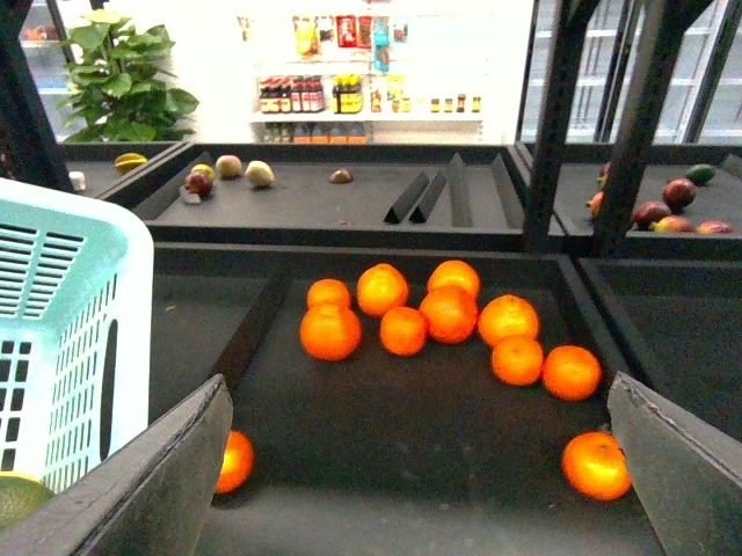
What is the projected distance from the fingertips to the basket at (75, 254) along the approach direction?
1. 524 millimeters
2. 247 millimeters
2.

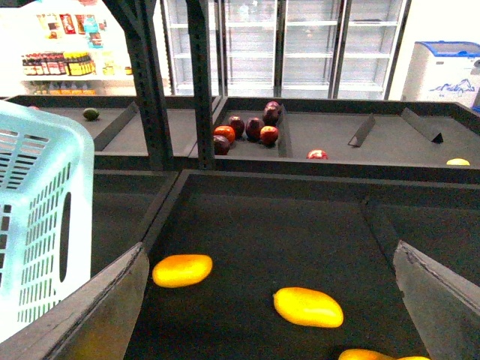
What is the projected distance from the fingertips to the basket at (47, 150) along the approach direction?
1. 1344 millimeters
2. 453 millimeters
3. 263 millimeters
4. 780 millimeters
3.

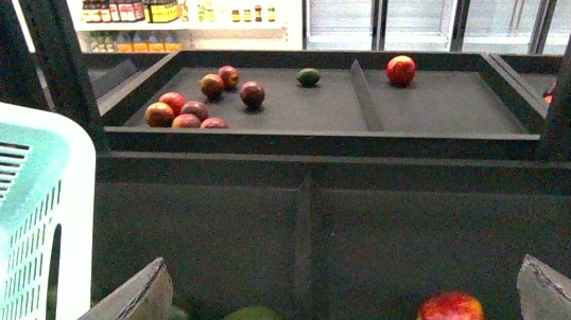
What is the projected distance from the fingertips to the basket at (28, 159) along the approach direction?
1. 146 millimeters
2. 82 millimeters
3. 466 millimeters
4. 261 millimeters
4.

